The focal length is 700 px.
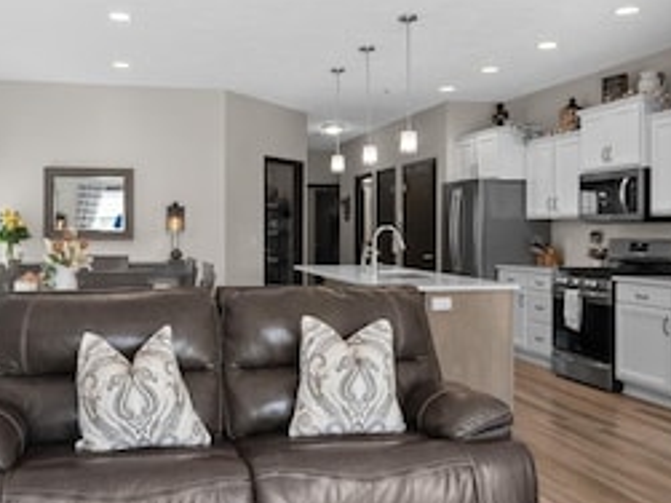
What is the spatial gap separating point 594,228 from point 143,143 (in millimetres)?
4486

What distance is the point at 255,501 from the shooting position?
7.56 feet

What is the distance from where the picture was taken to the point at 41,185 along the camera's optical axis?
673 cm

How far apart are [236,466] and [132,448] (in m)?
0.40

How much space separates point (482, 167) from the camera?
7.34 metres

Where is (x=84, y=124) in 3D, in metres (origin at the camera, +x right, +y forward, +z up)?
(-2.60, 6.86, 1.30)

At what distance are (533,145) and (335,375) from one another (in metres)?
4.98

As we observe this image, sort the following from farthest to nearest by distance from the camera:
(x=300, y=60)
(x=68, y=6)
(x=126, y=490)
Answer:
(x=300, y=60)
(x=68, y=6)
(x=126, y=490)

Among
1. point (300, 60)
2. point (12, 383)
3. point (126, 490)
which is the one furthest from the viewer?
point (300, 60)

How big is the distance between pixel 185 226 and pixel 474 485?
5222mm

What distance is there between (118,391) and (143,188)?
4945mm

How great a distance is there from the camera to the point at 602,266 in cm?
631

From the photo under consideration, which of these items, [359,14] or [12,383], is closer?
[12,383]

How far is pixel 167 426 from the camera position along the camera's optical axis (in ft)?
8.11

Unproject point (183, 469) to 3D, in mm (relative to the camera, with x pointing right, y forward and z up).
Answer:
(-506, 2258, -700)

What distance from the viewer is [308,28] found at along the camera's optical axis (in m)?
4.93

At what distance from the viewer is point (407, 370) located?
3000 mm

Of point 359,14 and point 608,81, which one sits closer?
point 359,14

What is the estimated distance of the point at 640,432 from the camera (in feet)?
15.2

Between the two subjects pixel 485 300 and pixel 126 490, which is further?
pixel 485 300

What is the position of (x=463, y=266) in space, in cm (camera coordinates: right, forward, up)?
(132, 756, -14)

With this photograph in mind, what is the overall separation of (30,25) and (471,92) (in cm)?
447

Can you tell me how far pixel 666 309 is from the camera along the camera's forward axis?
5.25 m
